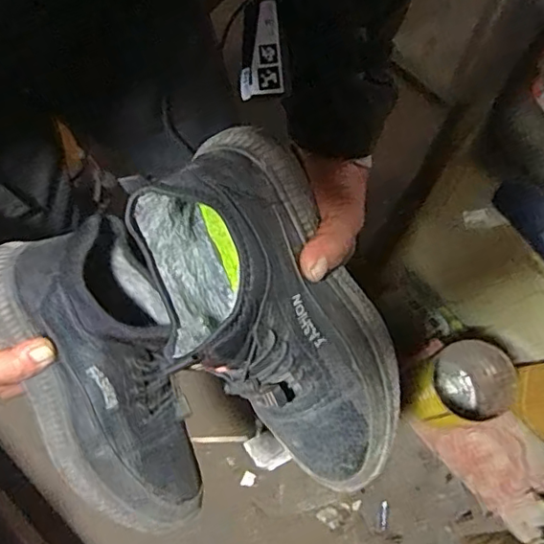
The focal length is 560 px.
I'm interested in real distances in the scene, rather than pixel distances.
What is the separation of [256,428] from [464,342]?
50.9 centimetres

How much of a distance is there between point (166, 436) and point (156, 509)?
0.188ft

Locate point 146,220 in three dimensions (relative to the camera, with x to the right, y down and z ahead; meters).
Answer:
(-0.083, -0.034, 0.367)

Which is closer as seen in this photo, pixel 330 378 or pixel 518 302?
pixel 330 378

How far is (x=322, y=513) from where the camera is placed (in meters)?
1.050

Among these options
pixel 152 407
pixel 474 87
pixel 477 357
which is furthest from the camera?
pixel 474 87

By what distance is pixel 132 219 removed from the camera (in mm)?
360

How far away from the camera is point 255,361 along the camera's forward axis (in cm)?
36.0

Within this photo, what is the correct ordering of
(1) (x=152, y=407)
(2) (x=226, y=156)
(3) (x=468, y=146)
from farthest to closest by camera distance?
(3) (x=468, y=146) > (1) (x=152, y=407) > (2) (x=226, y=156)

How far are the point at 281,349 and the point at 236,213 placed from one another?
0.301 ft

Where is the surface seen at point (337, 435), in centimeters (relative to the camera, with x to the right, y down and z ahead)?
(4.6, 11.5, 39.9)

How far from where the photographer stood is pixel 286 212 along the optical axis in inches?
15.40

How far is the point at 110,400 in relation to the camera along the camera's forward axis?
1.421 feet

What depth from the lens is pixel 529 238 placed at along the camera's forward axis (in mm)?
691

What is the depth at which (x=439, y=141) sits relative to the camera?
114.4 cm

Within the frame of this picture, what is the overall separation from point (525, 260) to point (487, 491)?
1.074 feet

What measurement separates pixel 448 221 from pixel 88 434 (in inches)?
22.20

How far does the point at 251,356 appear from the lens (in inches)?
13.97

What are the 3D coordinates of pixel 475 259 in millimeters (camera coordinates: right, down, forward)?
(293, -19, 819)

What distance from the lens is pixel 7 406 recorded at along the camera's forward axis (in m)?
1.137

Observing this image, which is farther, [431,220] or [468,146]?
[431,220]

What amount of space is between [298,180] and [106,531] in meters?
0.923

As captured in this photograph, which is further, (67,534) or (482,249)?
(67,534)
